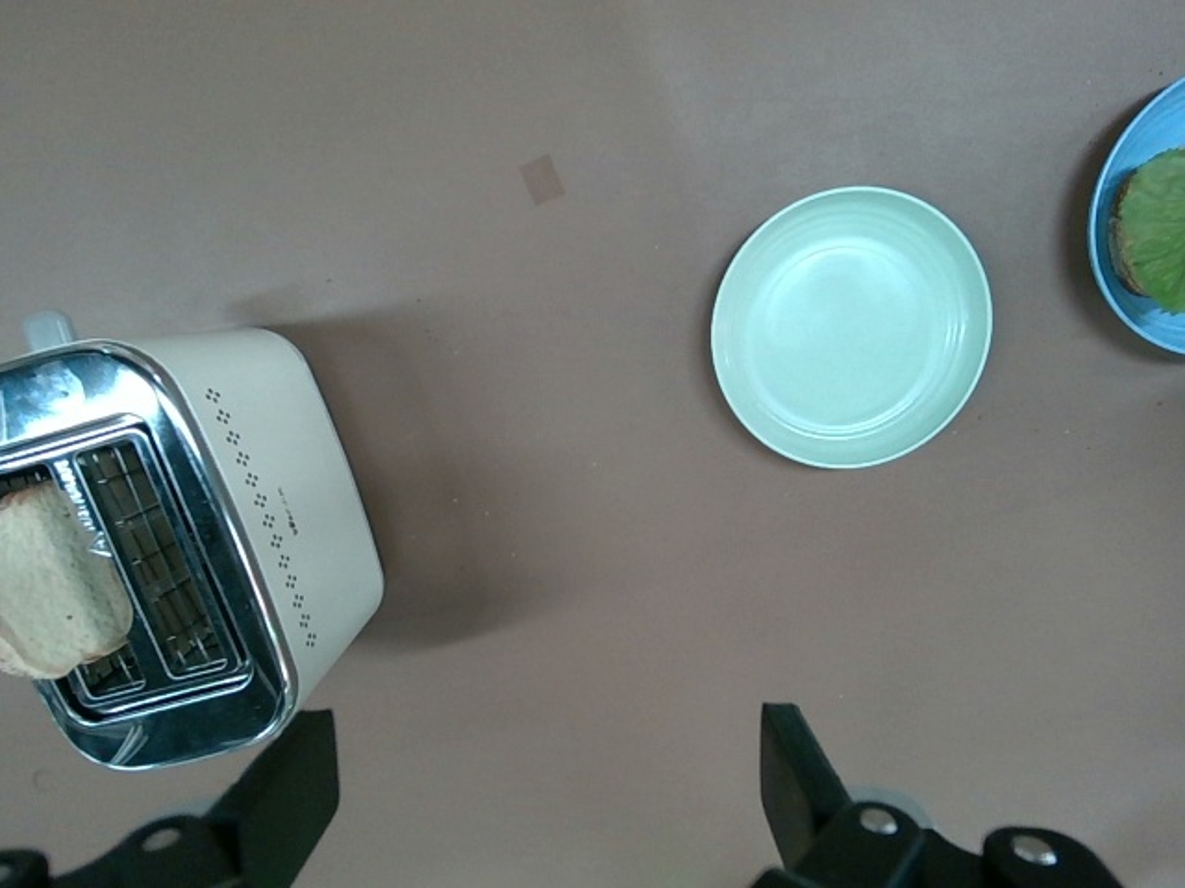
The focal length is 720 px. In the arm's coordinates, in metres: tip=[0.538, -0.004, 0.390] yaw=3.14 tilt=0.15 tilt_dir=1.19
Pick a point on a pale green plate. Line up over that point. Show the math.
Pale green plate: at (854, 304)
Going straight down, the gripper lands at: (612, 418)
Offset right in the image ~ 0.178 m
Offset up in the image ~ 0.082 m
Image right, in the arm's axes = (cos(yaw), sin(yaw)) = (cos(3.14), sin(3.14)) = (-1.000, 0.002)
Image up, in the arm's axes = (-sin(yaw), cos(yaw)) = (-0.002, -1.000)
Move = offset right * image right + offset up * image up = 0.178 * (-1.000, 0.002) + 0.082 * (-0.002, -1.000) = (-0.178, -0.082) m
Target = tip + move = (0.538, -0.004) + (-0.178, -0.082) = (0.360, -0.086) m
Length of the move = sqrt((-0.178)**2 + (-0.082)**2) = 0.196 m
Already lined up (within 0.02 m)? 0.196 >= 0.02, so no
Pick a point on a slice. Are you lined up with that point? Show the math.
Slice: at (63, 596)
Going straight down, the gripper lands at: (612, 418)
Offset right in the image ~ -0.297 m
Offset up in the image ~ -0.061 m
Image right, in the arm's axes = (cos(yaw), sin(yaw)) = (cos(3.14), sin(3.14)) = (-1.000, 0.002)
Image up, in the arm's axes = (-sin(yaw), cos(yaw)) = (-0.002, -1.000)
Move = offset right * image right + offset up * image up = -0.297 * (-1.000, 0.002) + (-0.061) * (-0.002, -1.000) = (0.297, 0.060) m
Target = tip + move = (0.538, -0.004) + (0.297, 0.060) = (0.835, 0.056) m
Length of the move = sqrt(0.297**2 + 0.060**2) = 0.303 m
Lined up (within 0.02 m)? 0.303 >= 0.02, so no
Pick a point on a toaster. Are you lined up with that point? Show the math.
Toaster: at (191, 448)
Going straight down, the gripper lands at: (612, 418)
Offset right in the image ~ -0.219 m
Offset up in the image ~ 0.019 m (measured in the arm's xy plane; from this camera angle, the point appears below the landing spot)
Image right, in the arm's axes = (cos(yaw), sin(yaw)) = (cos(3.14), sin(3.14)) = (-1.000, 0.002)
Image up, in the arm's axes = (-sin(yaw), cos(yaw)) = (-0.002, -1.000)
Move = offset right * image right + offset up * image up = -0.219 * (-1.000, 0.002) + 0.019 * (-0.002, -1.000) = (0.219, -0.019) m
Target = tip + move = (0.538, -0.004) + (0.219, -0.019) = (0.757, -0.023) m
Length of the move = sqrt(0.219**2 + (-0.019)**2) = 0.220 m
Lined up (within 0.02 m)? 0.220 >= 0.02, so no
